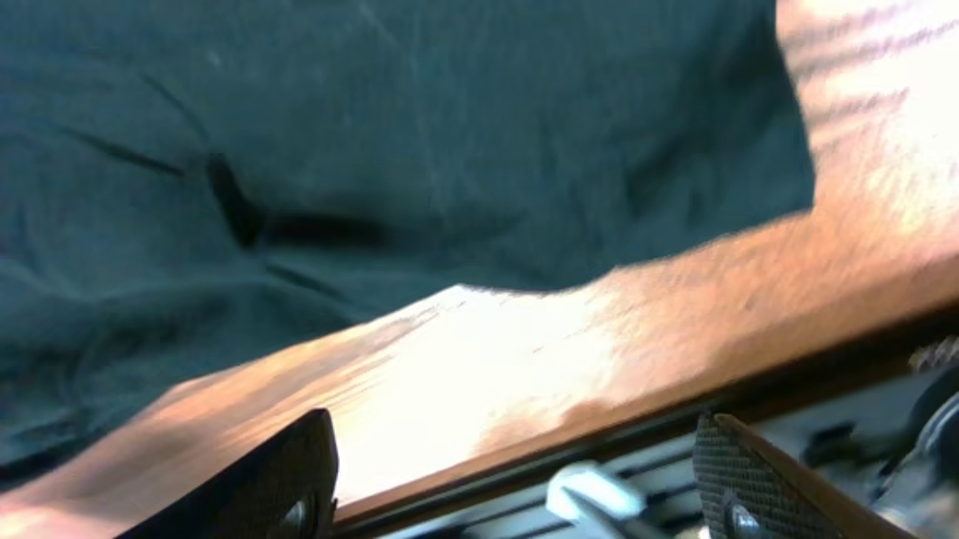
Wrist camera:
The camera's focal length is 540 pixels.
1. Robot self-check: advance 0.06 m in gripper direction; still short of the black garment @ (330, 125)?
Yes.
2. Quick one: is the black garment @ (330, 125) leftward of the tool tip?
Yes.
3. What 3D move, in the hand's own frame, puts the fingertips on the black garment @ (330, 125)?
Left by 0.068 m / up by 0.030 m / forward by 0.110 m.
